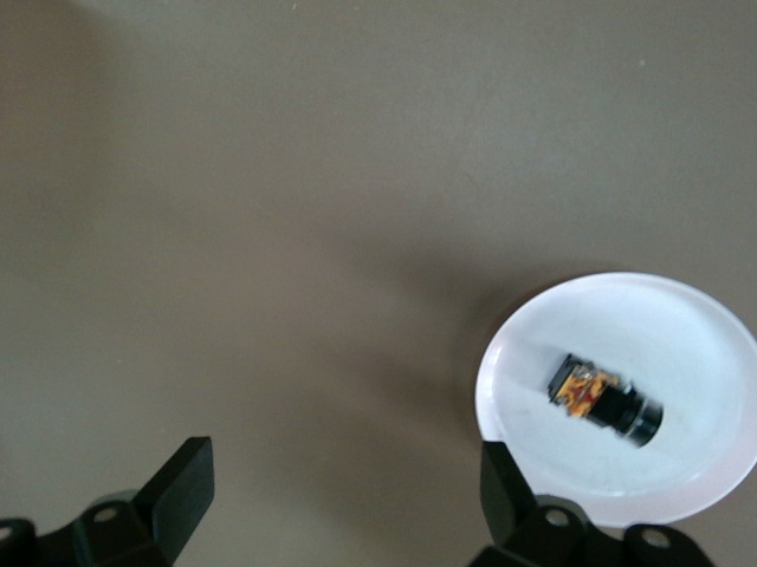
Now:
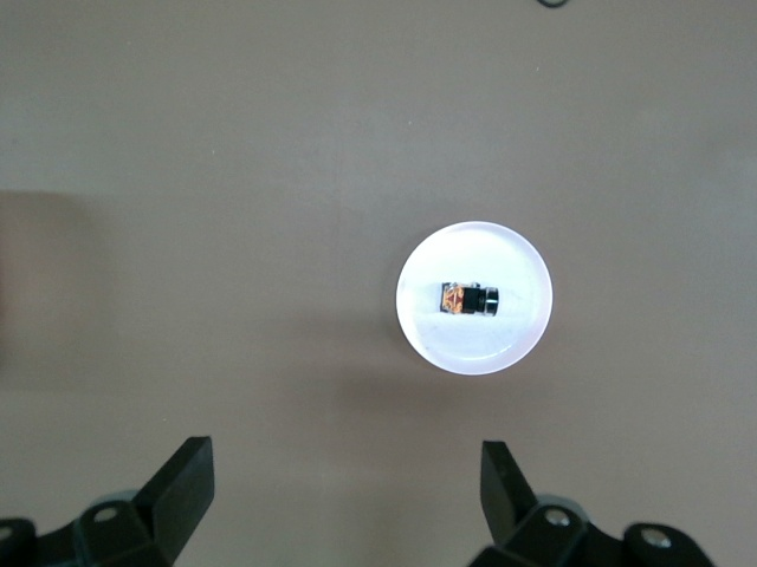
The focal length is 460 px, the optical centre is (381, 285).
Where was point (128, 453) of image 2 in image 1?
[70, 380]
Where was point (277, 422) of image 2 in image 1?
[253, 430]
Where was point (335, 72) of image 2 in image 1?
out of view
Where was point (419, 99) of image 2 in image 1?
[679, 24]
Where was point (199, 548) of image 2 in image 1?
hidden
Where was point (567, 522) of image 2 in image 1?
on the gripper
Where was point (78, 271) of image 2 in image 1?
[69, 125]
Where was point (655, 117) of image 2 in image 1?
out of view
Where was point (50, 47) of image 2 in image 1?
out of view
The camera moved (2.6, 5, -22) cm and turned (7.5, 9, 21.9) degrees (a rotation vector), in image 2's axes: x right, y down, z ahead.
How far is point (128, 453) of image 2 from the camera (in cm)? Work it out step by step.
In image 1: (70, 380)
Lens distortion: small
Corrected for the turn = (70, 380) rotated by (-7.5, -9, -21.9) degrees = (15, 608)
Disparity in y = 608 − 453 = 155 px
Pixels from centre = 608 − 285 = 323 px
Depth = (focal length × move down − pixels from centre × move ahead) / disparity = (460 × 5 − 323 × (-22)) / 155 = (2300 − (-7106)) / 155 = 9406 / 155 = 60.7 cm
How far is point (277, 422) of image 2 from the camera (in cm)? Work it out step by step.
In image 1: (253, 430)
Lens distortion: small
Corrected for the turn = (253, 430) rotated by (-7.5, -9, -21.9) degrees = (247, 564)
Disparity in y = 564 − 422 = 142 px
Pixels from centre = 564 − 285 = 279 px
Depth = (focal length × move down − pixels from centre × move ahead) / disparity = (460 × 5 − 279 × (-22)) / 142 = (2300 − (-6138)) / 142 = 8438 / 142 = 59.4 cm
